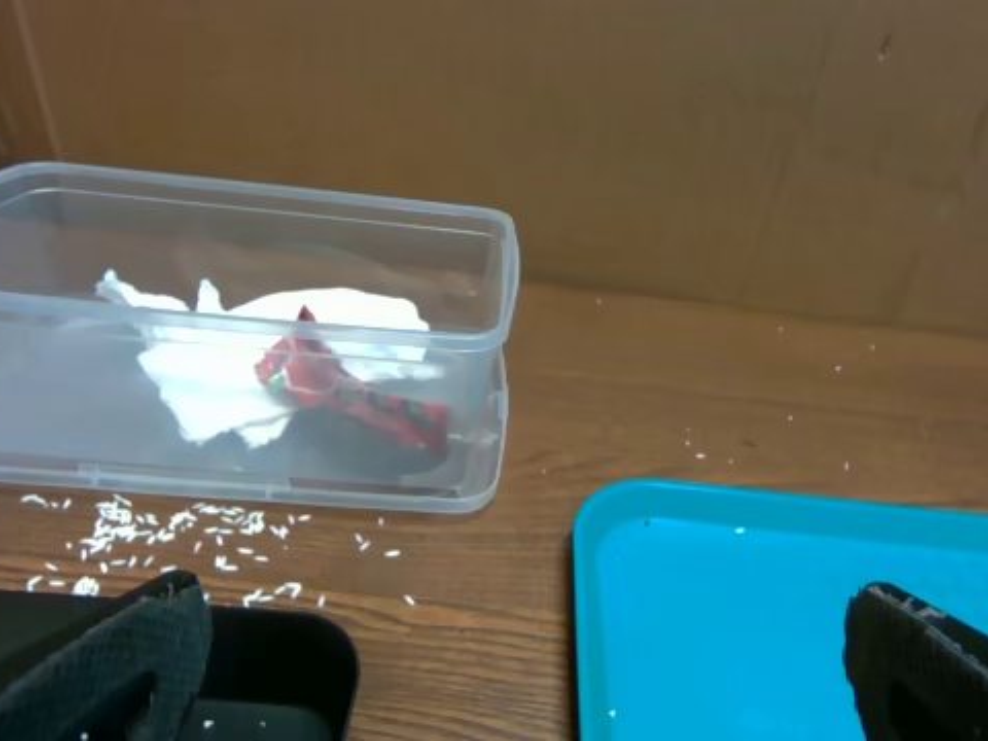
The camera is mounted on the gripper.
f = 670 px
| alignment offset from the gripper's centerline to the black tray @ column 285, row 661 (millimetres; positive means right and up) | [-89, -127] |
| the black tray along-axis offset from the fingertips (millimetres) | 98 |
